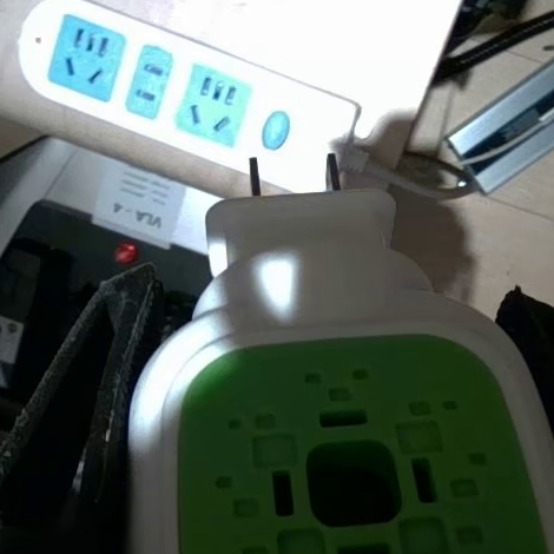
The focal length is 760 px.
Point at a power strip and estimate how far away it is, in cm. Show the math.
Position in the image: (106, 65)
Opposite edges: (21, 32), (333, 150)
Size in the image = sqrt((333 - 21)^2 + (150 - 32)^2) = 334 px
True size ≈ 16.9 cm
Depth = focal length * true size / size in the image = 760 * 16.9 / 334 = 38.5 cm
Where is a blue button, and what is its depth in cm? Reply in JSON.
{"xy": [274, 130], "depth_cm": 38.4}
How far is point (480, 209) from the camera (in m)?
1.136
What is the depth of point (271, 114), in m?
0.382
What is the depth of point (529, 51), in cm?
106.5
